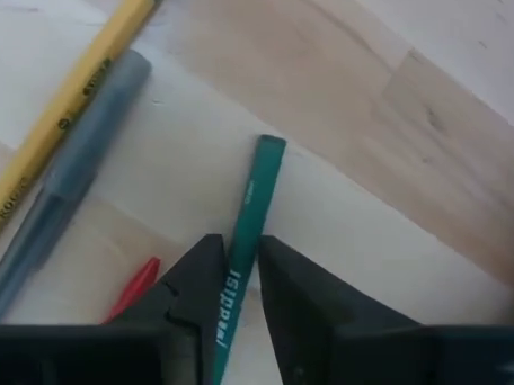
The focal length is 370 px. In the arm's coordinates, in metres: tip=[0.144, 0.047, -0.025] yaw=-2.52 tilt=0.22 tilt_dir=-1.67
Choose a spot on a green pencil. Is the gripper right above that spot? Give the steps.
Green pencil: at (249, 202)
Spot straight below the gripper: (238, 249)
Gap right in the image ~ 0.001 m
Gap up in the image ~ 0.015 m
Image right, in the arm's axes = (cos(yaw), sin(yaw)) = (cos(-2.52), sin(-2.52)) = (-0.813, -0.582)
Image up, in the arm's axes = (-sin(yaw), cos(yaw)) = (0.582, -0.813)
Move = gap right * image right + gap up * image up = 0.001 * (-0.813, -0.582) + 0.015 * (0.582, -0.813) = (0.008, -0.013) m
Target = tip + move = (0.144, 0.047) + (0.008, -0.013) = (0.152, 0.034) m
Length of the move = sqrt(0.008**2 + (-0.013)**2) = 0.015 m
Lined up (within 0.02 m)? 0.015 < 0.02, so yes
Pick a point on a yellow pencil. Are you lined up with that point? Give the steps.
Yellow pencil: at (55, 128)
Spot straight below the gripper: (238, 249)
Gap right in the image ~ -0.049 m
Gap up in the image ~ 0.036 m
Image right, in the arm's axes = (cos(yaw), sin(yaw)) = (cos(-2.52), sin(-2.52)) = (-0.813, -0.582)
Image up, in the arm's axes = (-sin(yaw), cos(yaw)) = (0.582, -0.813)
Move = gap right * image right + gap up * image up = -0.049 * (-0.813, -0.582) + 0.036 * (0.582, -0.813) = (0.061, -0.001) m
Target = tip + move = (0.144, 0.047) + (0.061, -0.001) = (0.205, 0.046) m
Length of the move = sqrt(0.061**2 + (-0.001)**2) = 0.061 m
Lined up (within 0.02 m)? 0.061 >= 0.02, so no
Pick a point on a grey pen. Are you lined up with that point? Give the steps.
Grey pen: at (55, 230)
Spot straight below the gripper: (238, 249)
Gap right in the image ~ -0.050 m
Gap up in the image ~ 0.010 m
Image right, in the arm's axes = (cos(yaw), sin(yaw)) = (cos(-2.52), sin(-2.52)) = (-0.813, -0.582)
Image up, in the arm's axes = (-sin(yaw), cos(yaw)) = (0.582, -0.813)
Move = gap right * image right + gap up * image up = -0.050 * (-0.813, -0.582) + 0.010 * (0.582, -0.813) = (0.046, 0.021) m
Target = tip + move = (0.144, 0.047) + (0.046, 0.021) = (0.190, 0.068) m
Length of the move = sqrt(0.046**2 + 0.021**2) = 0.051 m
Lined up (within 0.02 m)? 0.051 >= 0.02, so no
